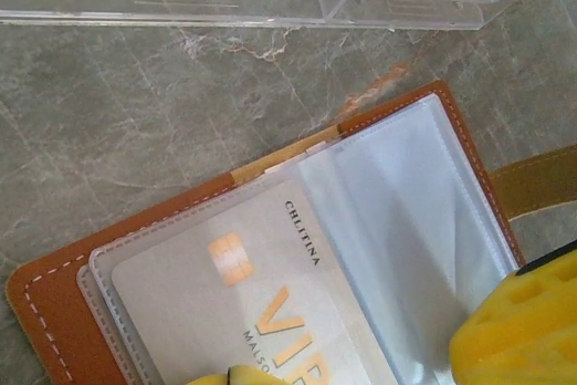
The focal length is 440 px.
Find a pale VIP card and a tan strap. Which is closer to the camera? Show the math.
Pale VIP card: pixel (249, 288), depth ≈ 10.3 cm
Tan strap: pixel (551, 179), depth ≈ 14.9 cm
Comparison: 10.3 < 14.9
Answer: pale VIP card
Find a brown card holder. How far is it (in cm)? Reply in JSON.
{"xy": [50, 307], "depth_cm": 8.7}
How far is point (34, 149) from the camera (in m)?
0.092
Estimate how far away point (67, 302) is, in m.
0.088
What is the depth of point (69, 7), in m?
0.099
